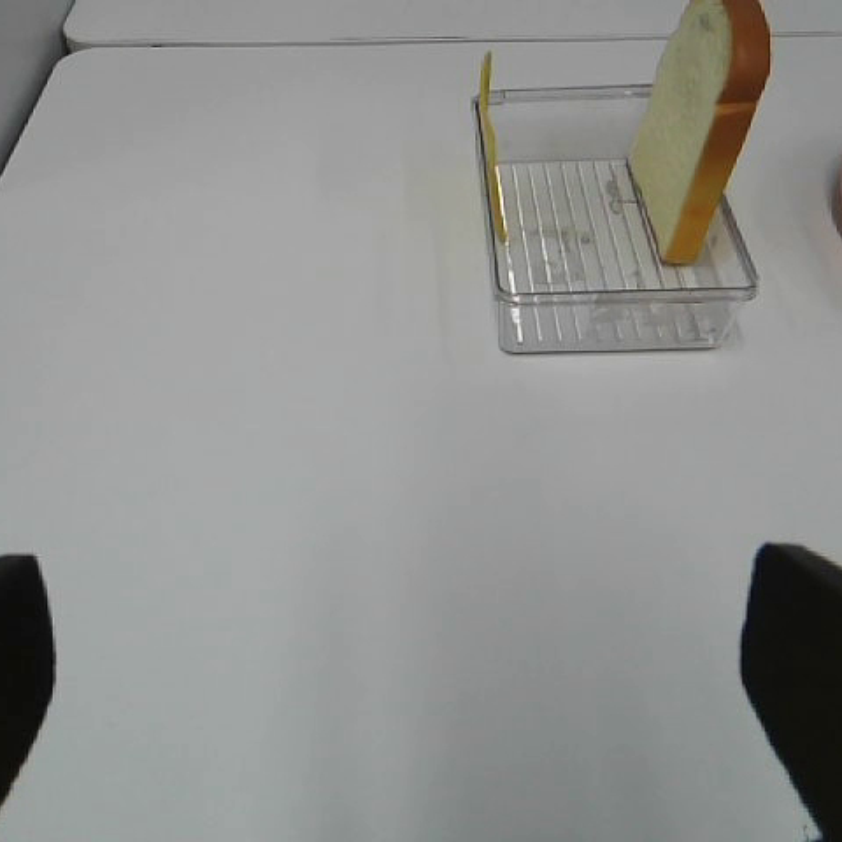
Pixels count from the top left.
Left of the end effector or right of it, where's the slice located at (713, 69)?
That's right.
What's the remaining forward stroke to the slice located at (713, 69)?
14.7in along the approach axis.
